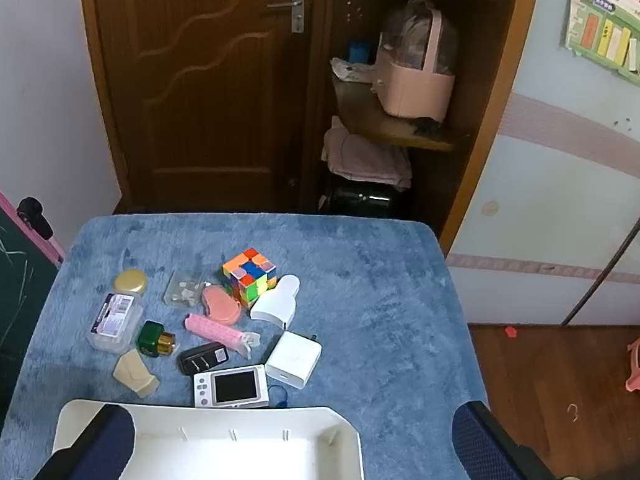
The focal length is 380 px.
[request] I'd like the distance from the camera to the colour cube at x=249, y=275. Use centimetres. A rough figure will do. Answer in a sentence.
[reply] Along the camera's viewing axis, the colour cube at x=249, y=275 is 51 centimetres out.
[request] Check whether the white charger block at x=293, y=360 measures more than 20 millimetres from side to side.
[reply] yep
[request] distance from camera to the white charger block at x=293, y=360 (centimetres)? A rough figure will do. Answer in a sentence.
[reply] Seen from the camera, the white charger block at x=293, y=360 lies at a depth of 46 centimetres.
